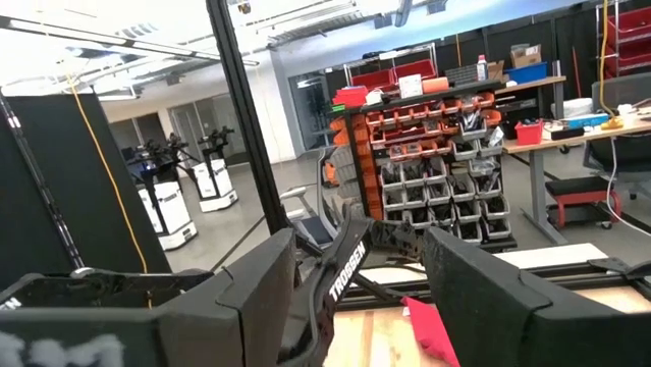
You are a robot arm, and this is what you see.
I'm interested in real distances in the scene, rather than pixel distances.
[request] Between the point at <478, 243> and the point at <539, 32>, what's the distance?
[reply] Approximately 3.80 meters
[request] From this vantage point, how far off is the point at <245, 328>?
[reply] Approximately 0.06 meters
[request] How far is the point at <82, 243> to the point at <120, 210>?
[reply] Approximately 0.39 meters
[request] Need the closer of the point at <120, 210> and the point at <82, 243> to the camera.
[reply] The point at <82, 243>
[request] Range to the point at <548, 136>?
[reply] Approximately 2.14 meters
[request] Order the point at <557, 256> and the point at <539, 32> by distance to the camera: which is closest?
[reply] The point at <557, 256>
